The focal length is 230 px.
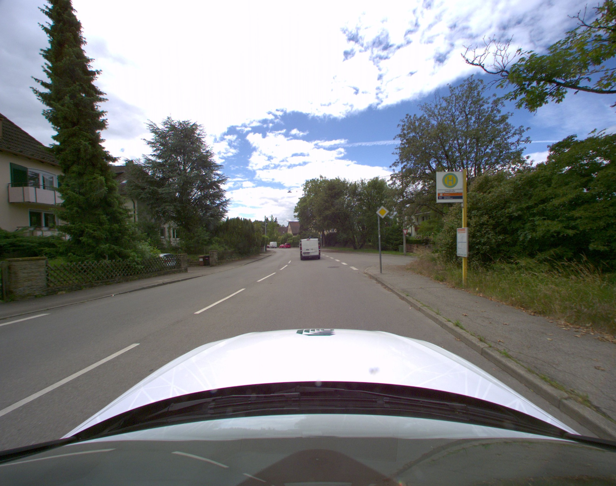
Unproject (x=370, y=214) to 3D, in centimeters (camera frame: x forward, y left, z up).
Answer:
(3440, -874, 404)

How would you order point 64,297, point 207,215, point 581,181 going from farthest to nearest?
point 207,215, point 64,297, point 581,181

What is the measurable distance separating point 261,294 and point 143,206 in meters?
22.4

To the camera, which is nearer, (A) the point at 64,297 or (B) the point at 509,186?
(B) the point at 509,186

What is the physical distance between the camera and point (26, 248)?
12.9 metres

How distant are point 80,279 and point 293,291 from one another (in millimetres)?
8912

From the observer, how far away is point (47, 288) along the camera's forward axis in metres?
8.26

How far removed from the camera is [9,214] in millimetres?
14254

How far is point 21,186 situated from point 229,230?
14.1 m

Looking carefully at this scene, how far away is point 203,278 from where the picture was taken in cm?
1281

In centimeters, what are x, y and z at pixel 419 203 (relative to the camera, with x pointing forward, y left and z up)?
(1114, -519, 183)

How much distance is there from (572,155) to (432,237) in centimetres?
427

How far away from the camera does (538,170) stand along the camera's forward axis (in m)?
6.33

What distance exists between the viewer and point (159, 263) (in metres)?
13.1

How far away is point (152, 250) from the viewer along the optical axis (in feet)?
46.7

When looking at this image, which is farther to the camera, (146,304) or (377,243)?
(377,243)

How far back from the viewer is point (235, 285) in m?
8.78

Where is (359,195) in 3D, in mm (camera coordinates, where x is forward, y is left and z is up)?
(35481, -7340, 7070)

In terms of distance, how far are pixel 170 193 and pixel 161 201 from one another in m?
2.98

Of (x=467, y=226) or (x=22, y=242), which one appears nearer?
(x=467, y=226)

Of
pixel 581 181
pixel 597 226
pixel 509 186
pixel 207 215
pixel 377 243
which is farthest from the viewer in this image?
pixel 377 243

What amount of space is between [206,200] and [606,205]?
85.6ft

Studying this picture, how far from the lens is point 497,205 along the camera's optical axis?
734 centimetres
